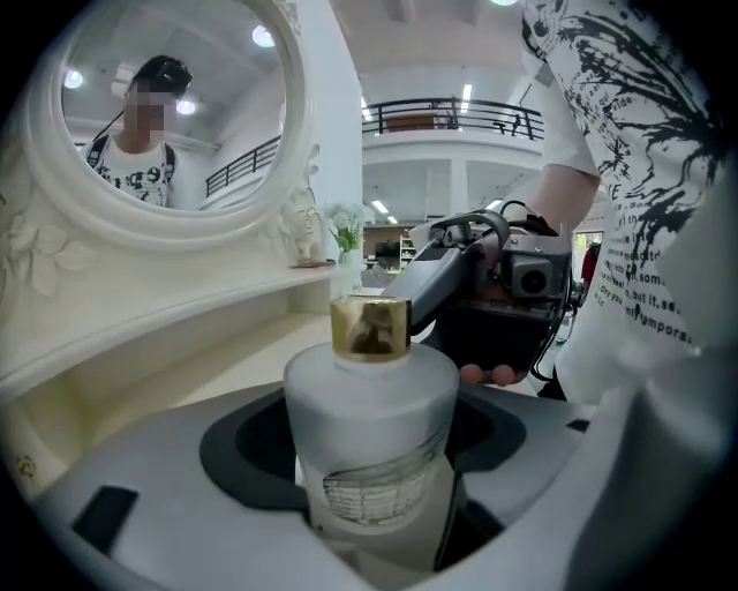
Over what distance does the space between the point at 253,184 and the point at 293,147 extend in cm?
13.1

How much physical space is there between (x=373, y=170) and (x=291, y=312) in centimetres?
345.2

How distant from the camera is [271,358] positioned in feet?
0.613

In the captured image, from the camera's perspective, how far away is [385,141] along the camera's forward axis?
2.360 m

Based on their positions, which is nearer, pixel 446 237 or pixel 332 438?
pixel 332 438

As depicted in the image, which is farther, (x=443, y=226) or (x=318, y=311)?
(x=318, y=311)

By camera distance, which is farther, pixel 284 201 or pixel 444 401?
pixel 284 201

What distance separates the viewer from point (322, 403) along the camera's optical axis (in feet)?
0.223

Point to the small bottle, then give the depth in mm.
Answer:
(369, 428), 62 mm

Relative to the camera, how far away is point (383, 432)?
62mm

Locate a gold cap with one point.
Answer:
(371, 326)

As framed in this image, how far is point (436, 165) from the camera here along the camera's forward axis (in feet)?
8.135

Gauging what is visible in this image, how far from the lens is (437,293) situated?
101mm

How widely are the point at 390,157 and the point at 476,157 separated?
1423 mm

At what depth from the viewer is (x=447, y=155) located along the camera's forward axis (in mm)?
2203

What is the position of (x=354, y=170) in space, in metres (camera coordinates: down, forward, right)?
(-0.632, 0.774, -0.077)

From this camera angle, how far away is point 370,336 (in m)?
0.081

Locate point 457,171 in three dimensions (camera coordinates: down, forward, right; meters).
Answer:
(-1.876, 2.164, 1.329)

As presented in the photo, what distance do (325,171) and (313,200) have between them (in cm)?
14.8
